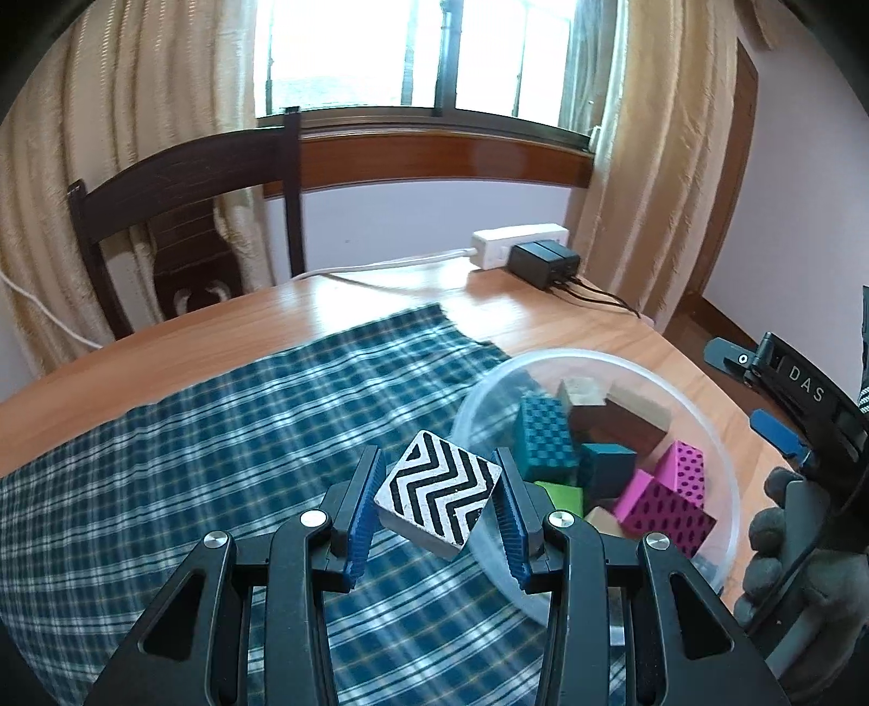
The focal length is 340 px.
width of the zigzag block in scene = 3.0 centimeters
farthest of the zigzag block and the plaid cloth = the plaid cloth
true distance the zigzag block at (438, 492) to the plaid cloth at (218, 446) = 20.2 centimeters
